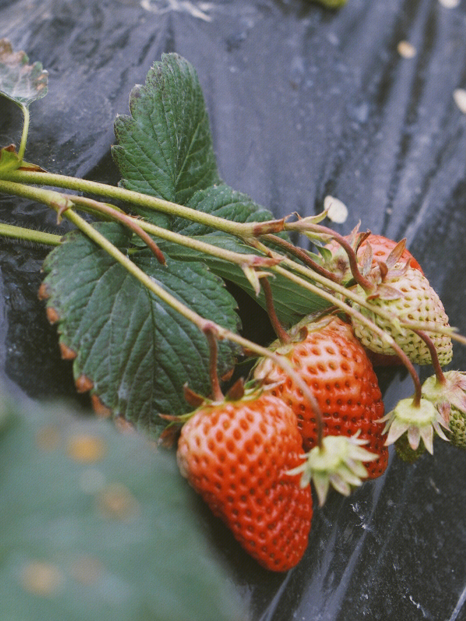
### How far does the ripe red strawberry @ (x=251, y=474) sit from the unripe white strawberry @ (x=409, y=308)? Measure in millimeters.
roughly 60 mm

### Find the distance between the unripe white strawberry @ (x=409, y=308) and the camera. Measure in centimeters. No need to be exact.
roughly 22 cm

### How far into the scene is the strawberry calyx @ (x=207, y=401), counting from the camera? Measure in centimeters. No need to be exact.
roughly 21 cm

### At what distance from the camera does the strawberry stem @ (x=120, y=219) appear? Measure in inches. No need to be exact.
roughly 8 in

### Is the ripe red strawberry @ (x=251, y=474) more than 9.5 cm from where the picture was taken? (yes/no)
yes

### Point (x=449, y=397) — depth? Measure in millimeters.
roughly 229 mm

